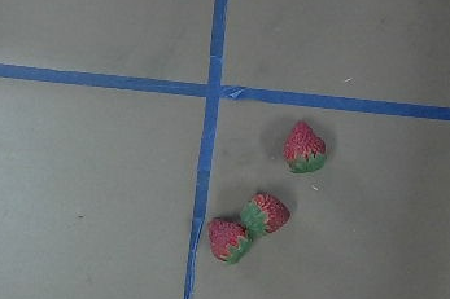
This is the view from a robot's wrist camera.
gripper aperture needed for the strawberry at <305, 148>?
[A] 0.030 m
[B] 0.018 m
A
